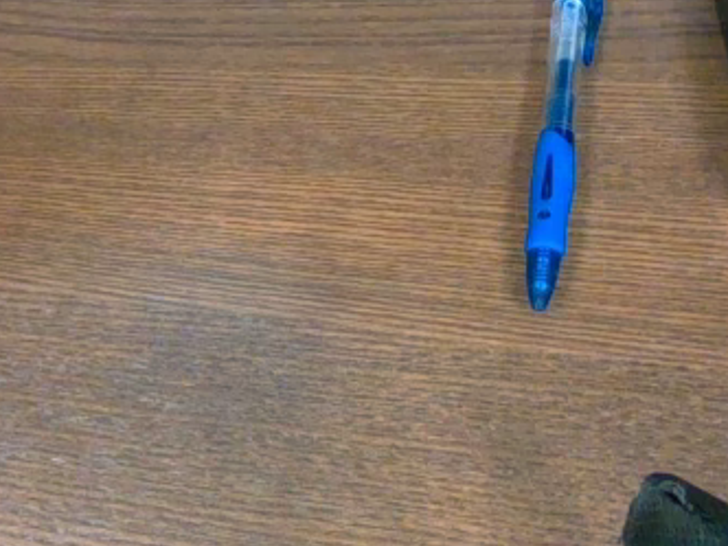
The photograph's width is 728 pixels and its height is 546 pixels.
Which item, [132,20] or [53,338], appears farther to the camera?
[132,20]

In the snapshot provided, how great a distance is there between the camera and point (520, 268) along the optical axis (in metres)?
0.210

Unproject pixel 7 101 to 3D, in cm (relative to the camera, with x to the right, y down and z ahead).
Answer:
(-13.9, -6.7, 26.3)

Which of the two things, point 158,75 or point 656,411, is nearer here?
point 656,411

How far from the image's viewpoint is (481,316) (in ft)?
0.670

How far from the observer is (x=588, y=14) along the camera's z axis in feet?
0.796

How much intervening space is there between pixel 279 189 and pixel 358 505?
10.2 cm

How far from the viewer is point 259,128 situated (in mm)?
244

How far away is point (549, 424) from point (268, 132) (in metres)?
0.130

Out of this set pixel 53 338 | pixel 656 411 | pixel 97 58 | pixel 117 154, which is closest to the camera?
pixel 656 411

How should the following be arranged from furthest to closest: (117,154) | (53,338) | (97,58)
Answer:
(97,58) → (117,154) → (53,338)

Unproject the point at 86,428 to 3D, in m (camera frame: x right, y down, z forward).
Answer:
(-0.081, 0.045, 0.200)

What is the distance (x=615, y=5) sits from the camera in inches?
9.89

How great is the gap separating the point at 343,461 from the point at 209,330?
5.6 cm

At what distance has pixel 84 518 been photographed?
189 millimetres

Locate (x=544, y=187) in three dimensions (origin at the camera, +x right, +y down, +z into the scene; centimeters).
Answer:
(5.1, -2.4, 20.8)

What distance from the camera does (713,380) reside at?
19.0cm

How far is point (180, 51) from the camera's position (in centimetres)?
26.5

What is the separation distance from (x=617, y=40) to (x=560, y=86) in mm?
33

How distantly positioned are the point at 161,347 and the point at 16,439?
1.97 inches

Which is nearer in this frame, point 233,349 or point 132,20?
point 233,349

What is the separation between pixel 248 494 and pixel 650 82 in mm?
176

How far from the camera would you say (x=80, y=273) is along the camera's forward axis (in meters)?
0.224
